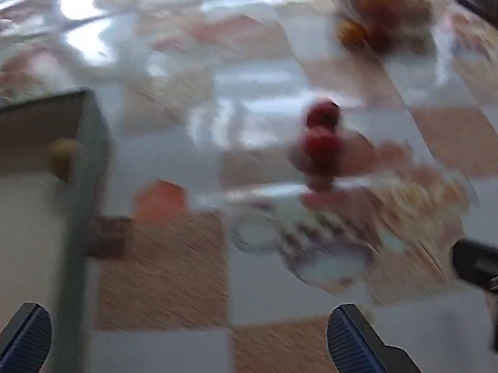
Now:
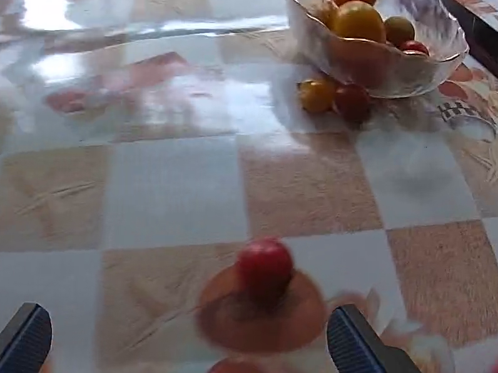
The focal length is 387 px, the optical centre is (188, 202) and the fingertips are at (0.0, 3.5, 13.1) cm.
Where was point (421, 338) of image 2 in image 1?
[445, 170]
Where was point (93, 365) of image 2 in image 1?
[219, 191]
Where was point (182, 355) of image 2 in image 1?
[283, 180]
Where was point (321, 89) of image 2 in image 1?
[354, 31]
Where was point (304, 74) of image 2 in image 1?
[341, 23]
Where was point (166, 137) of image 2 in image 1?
[249, 62]
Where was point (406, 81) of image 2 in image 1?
[413, 21]
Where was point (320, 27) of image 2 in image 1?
out of view
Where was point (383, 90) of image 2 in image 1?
[397, 28]
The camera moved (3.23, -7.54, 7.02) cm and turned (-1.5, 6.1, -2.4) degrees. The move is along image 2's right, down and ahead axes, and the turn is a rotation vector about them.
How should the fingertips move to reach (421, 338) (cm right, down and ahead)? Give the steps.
Match in image 1: (445, 170)
Lens distortion: too large to triangulate
Depth ≈ 13.7 cm
Right of the camera ≈ 10.0 cm
Down from the camera ≈ 5.9 cm
Offset = (right, down, depth) − fingertips = (10.0, 5.9, 13.7) − (0.0, 3.5, 13.1) = (10.0, 2.4, 0.6) cm
If I closed now, would that point be between the fingertips? no
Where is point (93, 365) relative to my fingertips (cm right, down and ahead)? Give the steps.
Match in image 1: (219, 191)
Lens distortion: too large to triangulate
Depth ≈ 14.1 cm
Right of the camera ≈ -3.8 cm
Down from the camera ≈ 6.5 cm
Offset = (right, down, depth) − fingertips = (-3.8, 6.5, 14.1) − (0.0, 3.5, 13.1) = (-3.8, 3.0, 1.0) cm
If I closed now, would that point be between the fingertips? no
